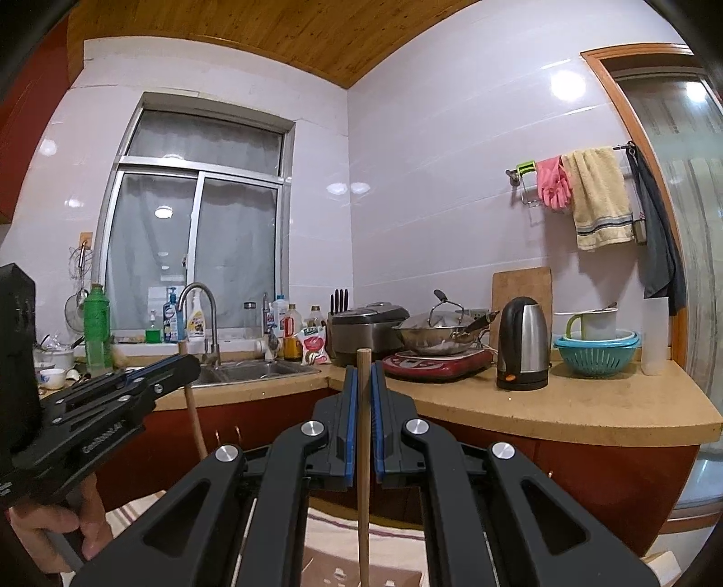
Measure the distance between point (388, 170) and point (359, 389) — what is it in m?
1.66

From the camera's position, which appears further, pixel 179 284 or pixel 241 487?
pixel 179 284

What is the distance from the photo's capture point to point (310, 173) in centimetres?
163.6

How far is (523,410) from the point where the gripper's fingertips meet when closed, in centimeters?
50.6

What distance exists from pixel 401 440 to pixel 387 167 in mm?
1713

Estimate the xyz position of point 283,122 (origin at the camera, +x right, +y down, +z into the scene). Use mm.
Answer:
(-546, -1245, 1543)

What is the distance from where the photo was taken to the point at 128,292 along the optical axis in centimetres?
107.2

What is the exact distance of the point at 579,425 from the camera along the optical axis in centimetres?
33.9

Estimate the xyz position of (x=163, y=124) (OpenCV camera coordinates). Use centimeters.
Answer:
(-128.7, -116.4, 115.2)

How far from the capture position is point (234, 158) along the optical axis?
1.50 meters

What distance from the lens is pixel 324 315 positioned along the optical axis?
136.2 centimetres

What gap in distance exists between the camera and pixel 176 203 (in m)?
1.24

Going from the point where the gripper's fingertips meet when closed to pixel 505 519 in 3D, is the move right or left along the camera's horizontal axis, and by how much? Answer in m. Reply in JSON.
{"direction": "right", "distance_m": 0.033}

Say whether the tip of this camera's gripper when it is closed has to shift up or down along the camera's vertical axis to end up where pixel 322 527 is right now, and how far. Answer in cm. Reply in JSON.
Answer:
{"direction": "down", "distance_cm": 39.4}

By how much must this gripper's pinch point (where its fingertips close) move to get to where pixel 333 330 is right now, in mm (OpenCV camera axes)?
(-120, 69, 997)

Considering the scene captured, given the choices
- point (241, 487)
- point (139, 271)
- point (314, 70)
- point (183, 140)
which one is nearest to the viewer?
point (241, 487)

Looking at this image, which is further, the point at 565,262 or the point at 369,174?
the point at 369,174

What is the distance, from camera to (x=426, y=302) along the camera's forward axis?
4.384 feet

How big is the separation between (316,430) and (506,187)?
4.004ft

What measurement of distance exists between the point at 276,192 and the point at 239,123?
0.61m

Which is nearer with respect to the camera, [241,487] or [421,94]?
[241,487]

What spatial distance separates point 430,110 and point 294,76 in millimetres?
1166

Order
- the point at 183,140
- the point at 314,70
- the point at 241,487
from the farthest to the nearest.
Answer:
1. the point at 314,70
2. the point at 183,140
3. the point at 241,487

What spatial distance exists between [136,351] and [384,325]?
113.9 centimetres

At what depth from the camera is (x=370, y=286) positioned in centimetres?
165.5

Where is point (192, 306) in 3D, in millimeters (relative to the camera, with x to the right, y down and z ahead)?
(-848, 10, 1199)

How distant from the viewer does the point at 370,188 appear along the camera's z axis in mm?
1666
